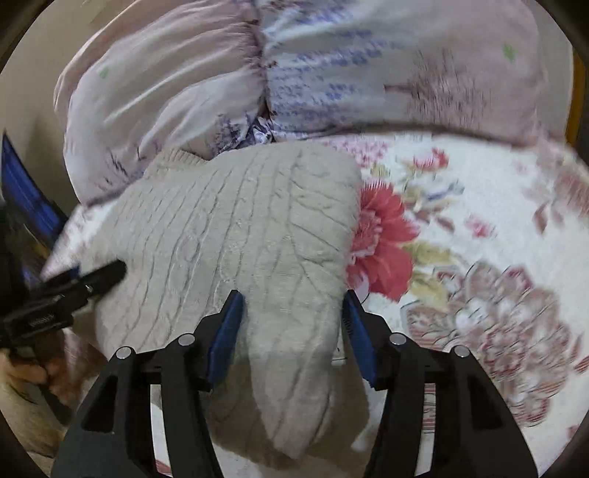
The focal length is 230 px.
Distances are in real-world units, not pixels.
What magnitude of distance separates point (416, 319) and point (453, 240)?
0.222ft

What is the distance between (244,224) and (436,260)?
12.9 centimetres

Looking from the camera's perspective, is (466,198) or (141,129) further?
(141,129)

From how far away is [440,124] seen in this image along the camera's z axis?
0.695 ft

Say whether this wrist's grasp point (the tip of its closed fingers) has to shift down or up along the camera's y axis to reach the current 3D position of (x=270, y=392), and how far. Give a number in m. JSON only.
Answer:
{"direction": "down", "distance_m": 0.024}

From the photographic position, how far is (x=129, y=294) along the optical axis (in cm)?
12.2

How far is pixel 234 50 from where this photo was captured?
20.1 cm

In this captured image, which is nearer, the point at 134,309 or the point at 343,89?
the point at 134,309

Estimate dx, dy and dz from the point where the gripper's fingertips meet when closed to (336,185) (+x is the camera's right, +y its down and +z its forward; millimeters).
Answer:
(26, -70, 9)

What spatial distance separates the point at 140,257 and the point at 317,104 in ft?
0.78

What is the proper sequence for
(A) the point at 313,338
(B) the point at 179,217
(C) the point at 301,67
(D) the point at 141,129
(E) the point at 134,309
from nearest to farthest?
(A) the point at 313,338 → (E) the point at 134,309 → (B) the point at 179,217 → (C) the point at 301,67 → (D) the point at 141,129

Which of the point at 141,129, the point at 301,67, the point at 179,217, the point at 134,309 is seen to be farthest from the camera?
the point at 141,129

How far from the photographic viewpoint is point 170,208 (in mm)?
161

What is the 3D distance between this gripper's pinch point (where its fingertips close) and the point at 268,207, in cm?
5.9

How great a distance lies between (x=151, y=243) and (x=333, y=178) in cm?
13.5

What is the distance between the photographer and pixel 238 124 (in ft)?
0.83

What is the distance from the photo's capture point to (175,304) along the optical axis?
0.363 feet

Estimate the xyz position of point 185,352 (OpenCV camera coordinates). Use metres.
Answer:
(-0.037, 0.039, 0.065)

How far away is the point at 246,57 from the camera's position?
214 millimetres

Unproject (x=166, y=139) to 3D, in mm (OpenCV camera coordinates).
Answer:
(-171, -136, 251)

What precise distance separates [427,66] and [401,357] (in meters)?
0.26

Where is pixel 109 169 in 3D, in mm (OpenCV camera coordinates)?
(-317, -121, 282)

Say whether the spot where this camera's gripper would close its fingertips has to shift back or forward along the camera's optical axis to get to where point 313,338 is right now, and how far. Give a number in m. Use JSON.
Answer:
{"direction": "back", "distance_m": 0.043}

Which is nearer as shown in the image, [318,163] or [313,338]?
[313,338]

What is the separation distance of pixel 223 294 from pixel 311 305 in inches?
1.77

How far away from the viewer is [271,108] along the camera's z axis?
264 mm

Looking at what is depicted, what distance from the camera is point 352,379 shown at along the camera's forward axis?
100mm
